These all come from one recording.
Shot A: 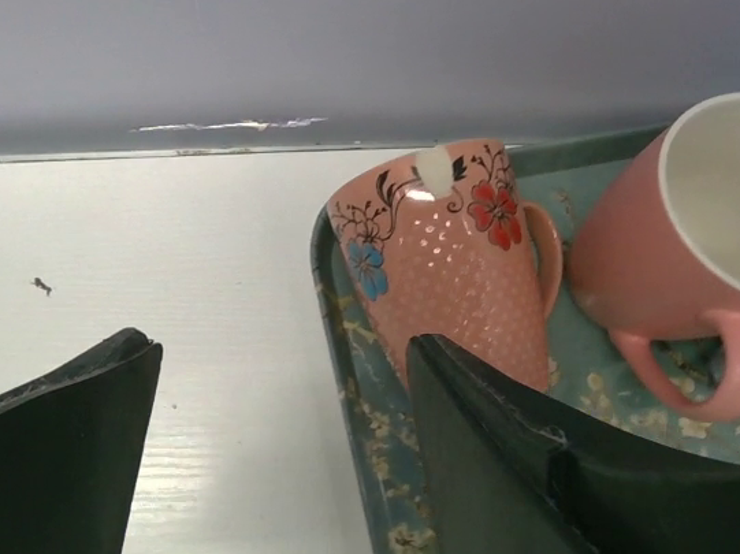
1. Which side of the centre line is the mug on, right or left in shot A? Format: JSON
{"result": "right"}
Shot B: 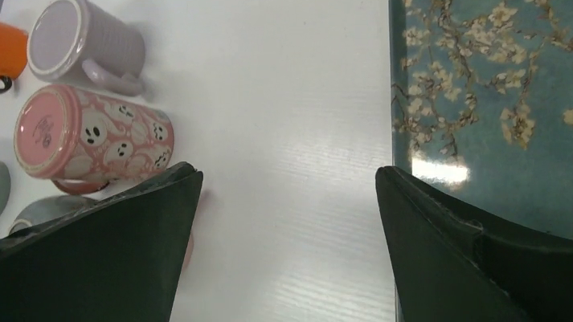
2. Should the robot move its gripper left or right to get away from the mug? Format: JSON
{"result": "right"}
